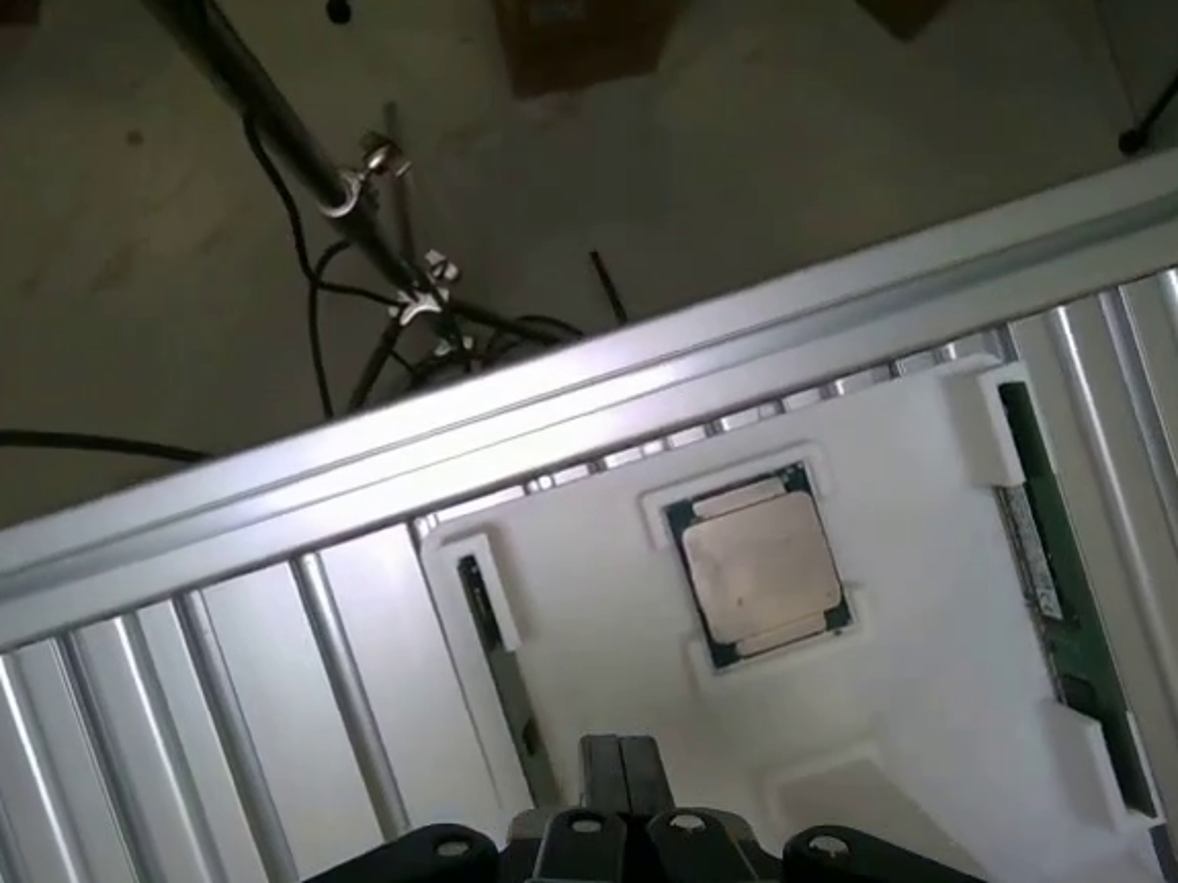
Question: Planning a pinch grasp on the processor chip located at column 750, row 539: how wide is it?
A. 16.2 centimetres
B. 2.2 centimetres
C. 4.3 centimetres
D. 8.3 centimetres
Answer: C.

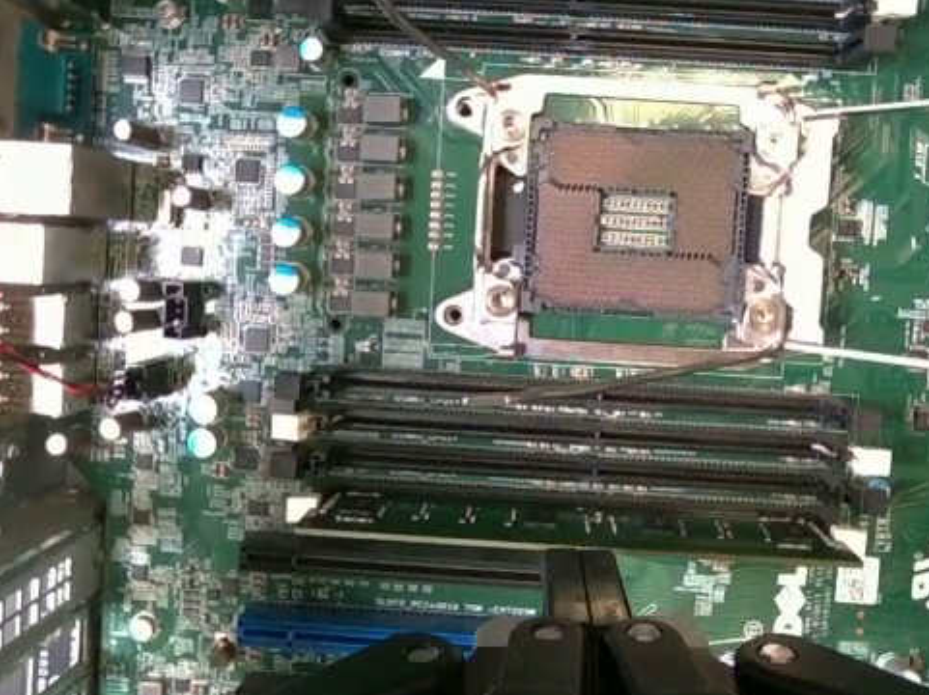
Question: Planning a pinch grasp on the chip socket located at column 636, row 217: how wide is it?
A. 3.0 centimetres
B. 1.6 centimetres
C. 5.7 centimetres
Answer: C.

